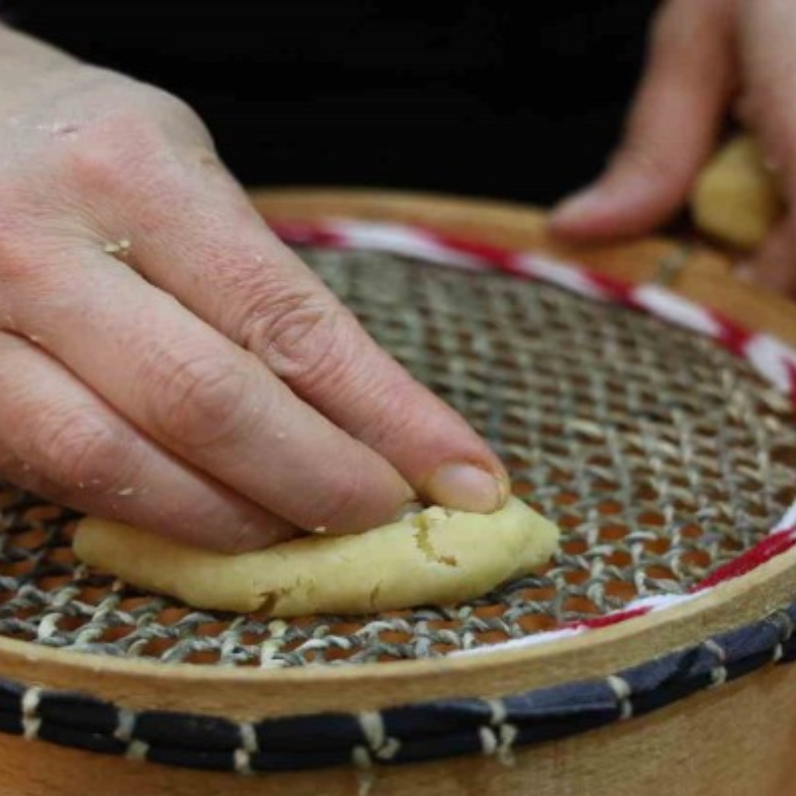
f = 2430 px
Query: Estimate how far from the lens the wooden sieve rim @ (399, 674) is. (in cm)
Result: 44.1 centimeters, roughly.
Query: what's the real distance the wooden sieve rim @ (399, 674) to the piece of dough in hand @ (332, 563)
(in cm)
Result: They're about 5.2 centimeters apart.
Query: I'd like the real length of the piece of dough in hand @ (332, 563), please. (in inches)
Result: It's about 3.7 inches long.
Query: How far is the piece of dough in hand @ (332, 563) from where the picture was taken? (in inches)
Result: 19.2 inches, roughly.
